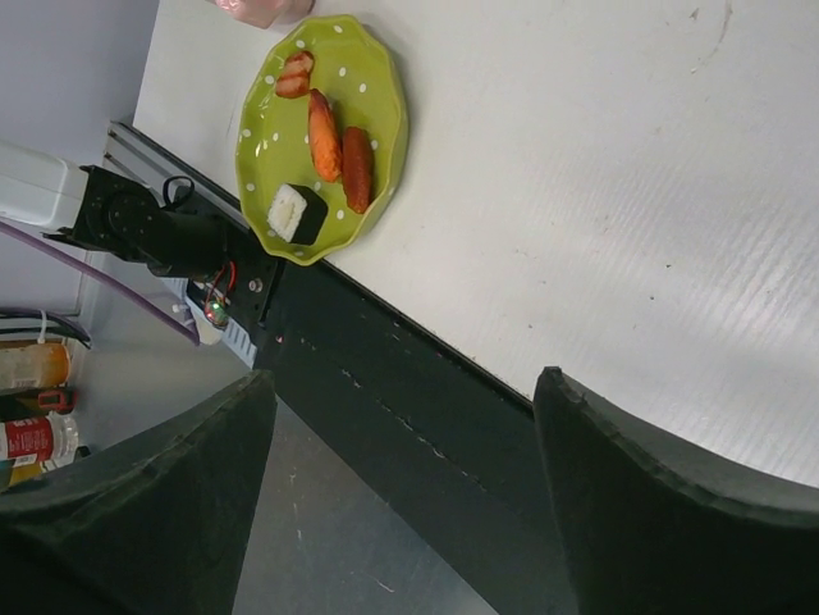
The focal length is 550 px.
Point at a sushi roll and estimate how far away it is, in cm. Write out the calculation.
Position in the image: (294, 217)
Endpoints: (284, 240), (310, 188)
Size in pixels = √((310 - 284)² + (240 - 188)²) = 58 px
Actual size ≈ 4.6 cm
Depth = focal length · actual size / size in pixels = 550 · 4.6 / 58 = 43.6 cm
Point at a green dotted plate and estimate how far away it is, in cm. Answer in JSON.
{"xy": [355, 76], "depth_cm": 43.1}
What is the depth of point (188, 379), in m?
0.61
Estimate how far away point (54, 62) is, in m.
0.64
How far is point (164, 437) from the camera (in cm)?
9.4
